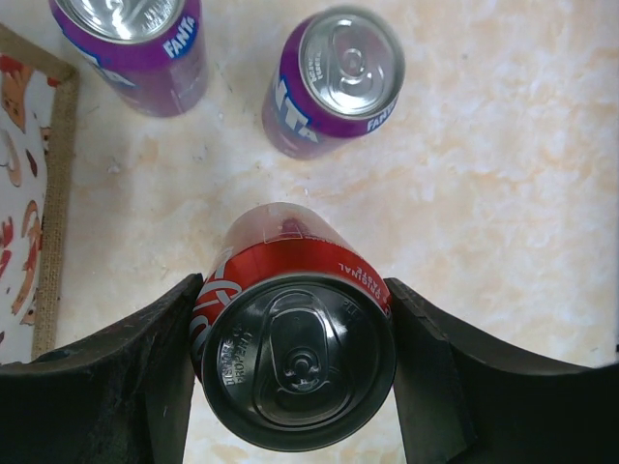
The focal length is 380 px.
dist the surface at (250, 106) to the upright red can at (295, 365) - 22.6 centimeters
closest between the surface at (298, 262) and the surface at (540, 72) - the surface at (298, 262)
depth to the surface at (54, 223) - 25.5 centimeters
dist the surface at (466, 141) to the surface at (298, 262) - 27.3 centimeters
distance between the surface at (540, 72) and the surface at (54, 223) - 41.6 centimeters
